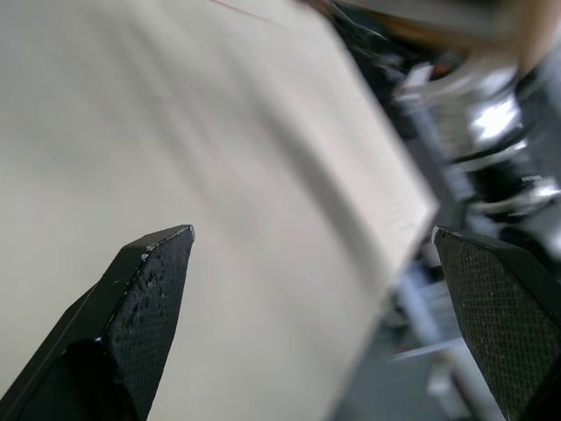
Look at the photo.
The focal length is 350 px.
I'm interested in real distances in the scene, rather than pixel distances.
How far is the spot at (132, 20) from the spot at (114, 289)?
Roughly 29.4 centimeters

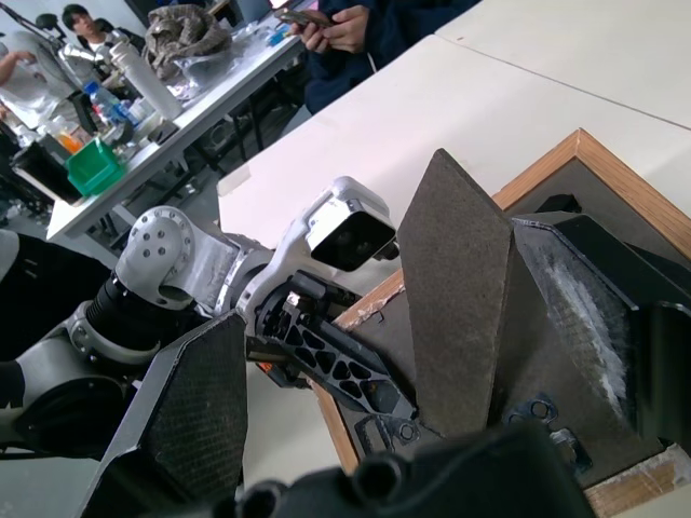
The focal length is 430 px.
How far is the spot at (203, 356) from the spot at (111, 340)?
Roughly 25.1 centimeters

